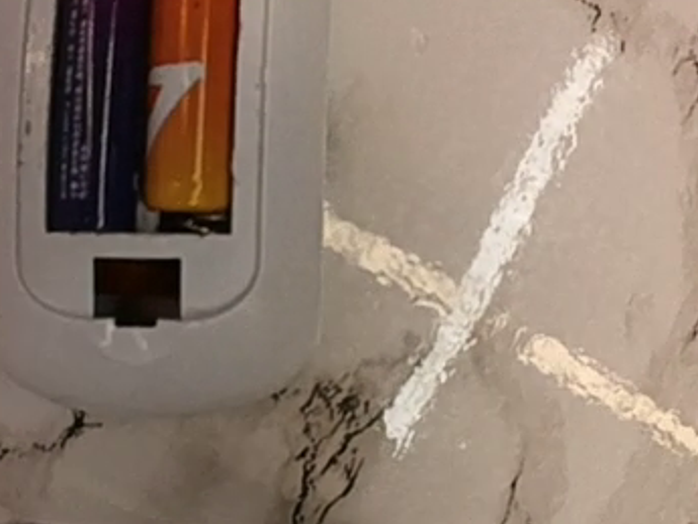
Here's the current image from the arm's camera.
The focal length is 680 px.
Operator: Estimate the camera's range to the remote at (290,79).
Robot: 3.1 inches or so.
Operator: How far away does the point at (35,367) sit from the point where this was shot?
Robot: 3.0 inches from the camera.
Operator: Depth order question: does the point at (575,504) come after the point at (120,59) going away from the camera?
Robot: Yes.
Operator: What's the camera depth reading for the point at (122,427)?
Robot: 3.7 inches or so.
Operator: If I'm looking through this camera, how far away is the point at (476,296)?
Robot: Its depth is about 4.1 inches.
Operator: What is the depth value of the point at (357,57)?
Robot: About 3.8 inches from the camera.
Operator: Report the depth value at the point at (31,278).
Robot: That's 2.9 inches.
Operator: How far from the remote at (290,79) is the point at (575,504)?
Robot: roughly 3.4 inches
